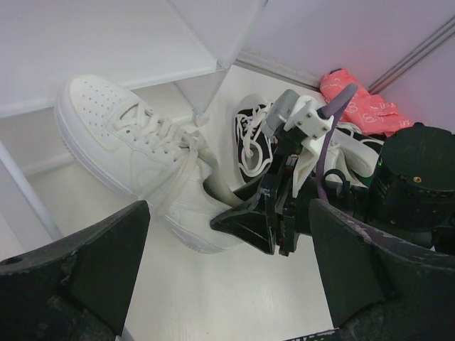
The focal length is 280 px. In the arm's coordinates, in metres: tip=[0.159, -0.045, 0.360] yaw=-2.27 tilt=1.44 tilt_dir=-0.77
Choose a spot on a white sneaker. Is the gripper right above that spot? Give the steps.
White sneaker: at (138, 153)
Spot straight below the gripper: (121, 290)
Gap right in the image: about -0.036 m, ignoring height (the point only appears right of the landing spot because of the viewpoint)
Gap up in the image: about 0.110 m
Image right, in the arm's axes = (cos(yaw), sin(yaw)) = (cos(-2.27), sin(-2.27)) = (-0.644, -0.765)
Image up, in the arm's axes = (-sin(yaw), cos(yaw)) = (0.765, -0.644)
Move = gap right * image right + gap up * image up = -0.036 * (-0.644, -0.765) + 0.110 * (0.765, -0.644) = (0.107, -0.043) m
New position = tip + move = (0.159, -0.045) + (0.107, -0.043) = (0.266, -0.088) m
Distance to move = sqrt(0.107^2 + (-0.043)^2) = 0.115 m
Lined up (within 0.02 m)? 0.115 >= 0.02, so no
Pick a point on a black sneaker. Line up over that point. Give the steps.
Black sneaker: at (254, 154)
Spot straight below the gripper: (121, 290)
Gap right in the image: about 0.205 m
Gap up in the image: about 0.267 m
Image right, in the arm's axes = (cos(yaw), sin(yaw)) = (cos(-2.27), sin(-2.27)) = (-0.644, -0.765)
Image up, in the arm's axes = (-sin(yaw), cos(yaw)) = (0.765, -0.644)
Move = gap right * image right + gap up * image up = 0.205 * (-0.644, -0.765) + 0.267 * (0.765, -0.644) = (0.072, -0.329) m
New position = tip + move = (0.159, -0.045) + (0.072, -0.329) = (0.231, -0.374) m
Distance to move = sqrt(0.072^2 + (-0.329)^2) = 0.337 m
Lined up before moving (within 0.02 m)? 0.337 >= 0.02, so no
